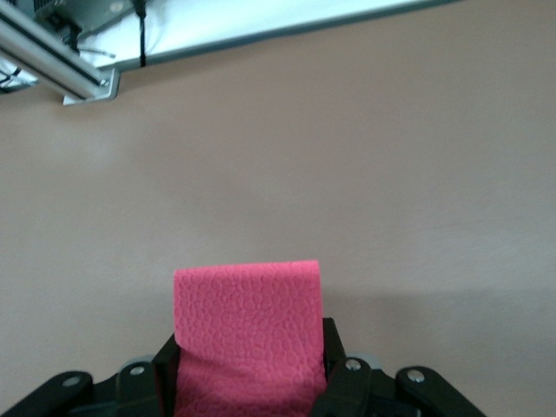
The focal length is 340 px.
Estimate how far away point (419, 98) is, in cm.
31.0
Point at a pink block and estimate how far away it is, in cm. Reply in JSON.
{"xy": [248, 321], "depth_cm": 12.5}
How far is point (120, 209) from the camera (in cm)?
39.0
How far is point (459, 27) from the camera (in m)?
0.313
